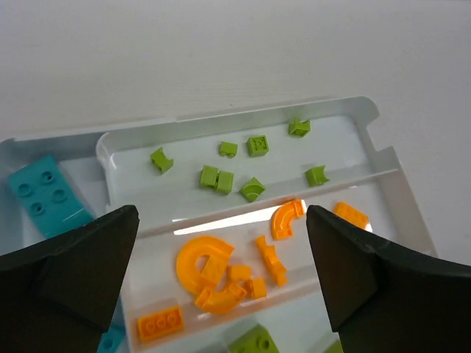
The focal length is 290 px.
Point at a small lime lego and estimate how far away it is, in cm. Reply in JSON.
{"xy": [316, 178], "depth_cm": 27.7}
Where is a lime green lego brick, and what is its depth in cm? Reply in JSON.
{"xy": [257, 143], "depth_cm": 27.3}
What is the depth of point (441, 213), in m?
0.310
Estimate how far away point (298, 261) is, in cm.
26.0
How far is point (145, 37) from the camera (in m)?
0.294
